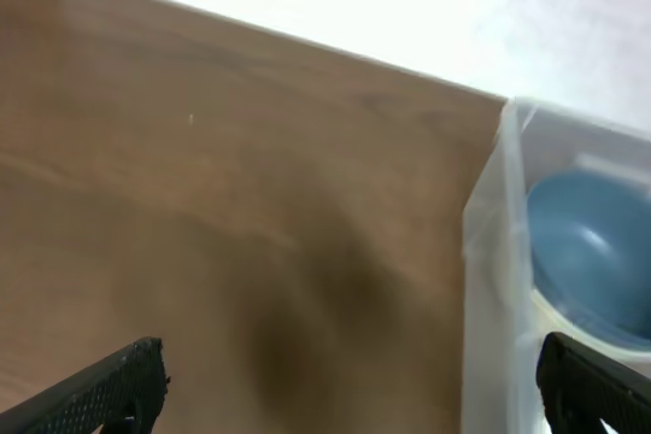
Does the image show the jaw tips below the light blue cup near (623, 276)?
Yes.
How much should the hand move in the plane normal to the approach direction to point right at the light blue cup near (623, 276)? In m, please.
Move the gripper 0.268 metres to the right and 0.141 metres down.
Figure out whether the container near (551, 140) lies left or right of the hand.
right
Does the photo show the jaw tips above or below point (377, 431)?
In the photo, the jaw tips are above point (377, 431).
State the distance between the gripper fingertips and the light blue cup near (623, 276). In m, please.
It's 0.385 metres.
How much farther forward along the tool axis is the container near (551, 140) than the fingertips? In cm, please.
About 29.7 centimetres, forward only.
